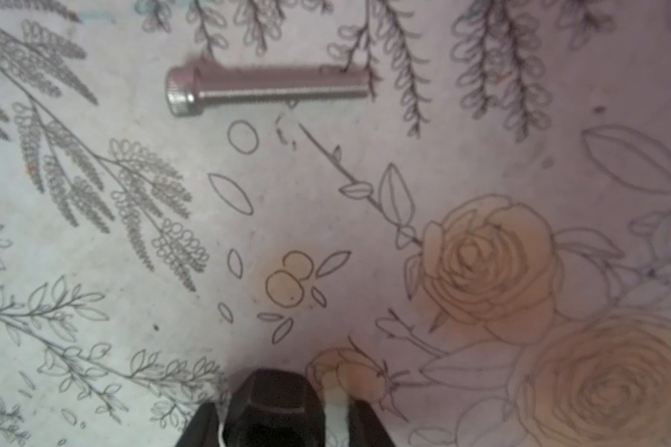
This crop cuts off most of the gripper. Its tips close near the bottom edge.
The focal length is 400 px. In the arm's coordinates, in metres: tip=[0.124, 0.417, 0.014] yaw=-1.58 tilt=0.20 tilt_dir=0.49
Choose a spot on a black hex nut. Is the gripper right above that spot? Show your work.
Black hex nut: pixel (273, 434)
Spot straight below the gripper: (286, 429)
Error right in the image ≈ -0.003 m
Error up in the image ≈ 0.004 m
Image right, in the arm's axes = (cos(yaw), sin(yaw)) = (cos(-1.58), sin(-1.58)) = (-0.009, -1.000)
Image up, in the arm's axes = (-sin(yaw), cos(yaw)) = (1.000, -0.009)
Move = error right × image right + error up × image up = -0.003 × (-0.009, -1.000) + 0.004 × (1.000, -0.009) = (0.004, 0.003) m
New position = tip + move = (0.124, 0.417) + (0.004, 0.003) = (0.128, 0.420) m
Distance to move = √(0.004² + 0.003²) = 0.005 m
Lined up (within 0.02 m)? 0.005 < 0.02, so yes
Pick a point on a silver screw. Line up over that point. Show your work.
Silver screw: pixel (265, 86)
Spot straight below the gripper: (286, 429)
Error right in the image ≈ -0.005 m
Error up in the image ≈ 0.074 m
Image right, in the arm's axes = (cos(yaw), sin(yaw)) = (cos(-1.58), sin(-1.58)) = (-0.009, -1.000)
Image up, in the arm's axes = (-sin(yaw), cos(yaw)) = (1.000, -0.009)
Move = error right × image right + error up × image up = -0.005 × (-0.009, -1.000) + 0.074 × (1.000, -0.009) = (0.074, 0.004) m
New position = tip + move = (0.124, 0.417) + (0.074, 0.004) = (0.198, 0.421) m
Distance to move = √(0.074² + 0.004²) = 0.074 m
Lined up already (within 0.02 m)? 0.074 ≥ 0.02, so no
